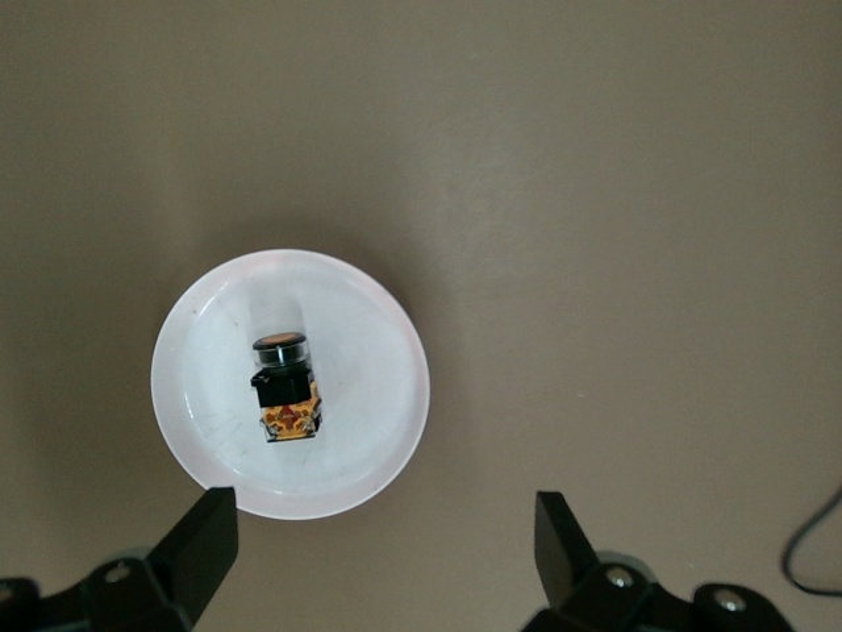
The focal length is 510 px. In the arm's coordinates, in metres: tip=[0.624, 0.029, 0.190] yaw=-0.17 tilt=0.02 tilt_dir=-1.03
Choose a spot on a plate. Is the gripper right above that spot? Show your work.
Plate: pixel (366, 352)
Going straight down, the gripper lands at: (402, 370)
Offset right in the image ≈ -0.026 m
Offset up in the image ≈ 0.013 m
Image right, in the arm's axes = (cos(yaw), sin(yaw)) = (cos(-0.17), sin(-0.17)) = (0.986, -0.169)
Image up, in the arm's axes = (-sin(yaw), cos(yaw)) = (0.169, 0.986)
Move = offset right × image right + offset up × image up = -0.026 × (0.986, -0.169) + 0.013 × (0.169, 0.986) = (-0.023, 0.017) m
Target = tip + move = (0.624, 0.029) + (-0.023, 0.017) = (0.601, 0.046) m
Distance to move = √((-0.023)² + 0.017²) = 0.029 m
Lined up (within 0.02 m)? 0.029 ≥ 0.02, so no
